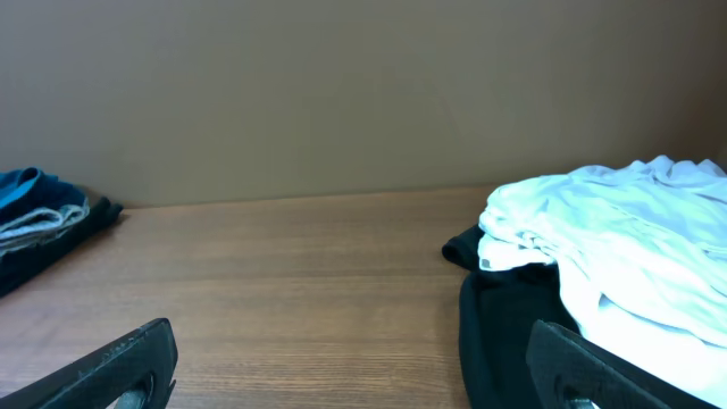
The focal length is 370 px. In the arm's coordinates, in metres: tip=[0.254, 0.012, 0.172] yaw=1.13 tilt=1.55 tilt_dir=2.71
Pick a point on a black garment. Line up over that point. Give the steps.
Black garment: at (508, 299)
Where the gripper would land: below the image
Gap right in the image ≈ 0.117 m
Gap up in the image ≈ 0.195 m
Image right, in the arm's axes = (cos(yaw), sin(yaw)) = (cos(1.13), sin(1.13)) = (0.427, 0.904)
Image up, in the arm's axes = (-sin(yaw), cos(yaw)) = (-0.904, 0.427)
Move = gap right × image right + gap up × image up = 0.117 × (0.427, 0.904) + 0.195 × (-0.904, 0.427) = (-0.126, 0.189) m
Target = tip + move = (0.254, 0.012) + (-0.126, 0.189) = (0.128, 0.201) m
Distance to move = √((-0.126)² + 0.189²) = 0.227 m
Lined up before moving (within 0.02 m)? 0.227 ≥ 0.02, so no
